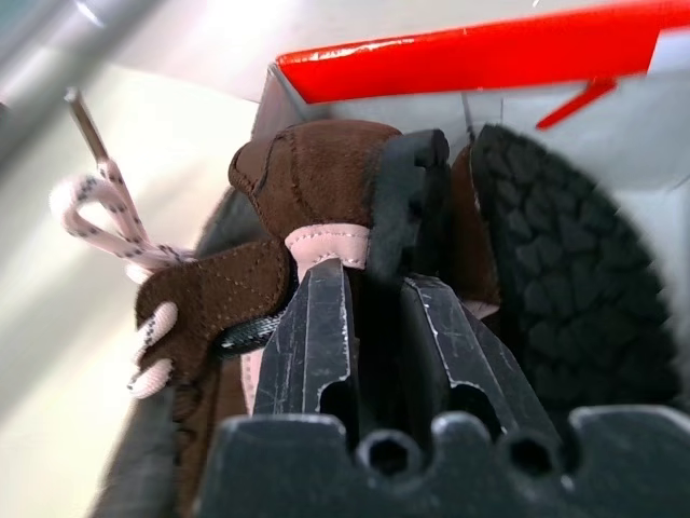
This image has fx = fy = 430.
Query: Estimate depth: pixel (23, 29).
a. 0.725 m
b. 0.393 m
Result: b
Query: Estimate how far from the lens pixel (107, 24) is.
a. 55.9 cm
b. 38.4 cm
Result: b
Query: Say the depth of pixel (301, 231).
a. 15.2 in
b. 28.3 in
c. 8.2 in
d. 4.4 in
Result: d
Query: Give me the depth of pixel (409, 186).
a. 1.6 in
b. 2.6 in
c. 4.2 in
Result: c
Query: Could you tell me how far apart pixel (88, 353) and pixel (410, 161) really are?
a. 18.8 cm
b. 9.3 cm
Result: a
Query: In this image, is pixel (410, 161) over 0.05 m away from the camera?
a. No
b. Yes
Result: b
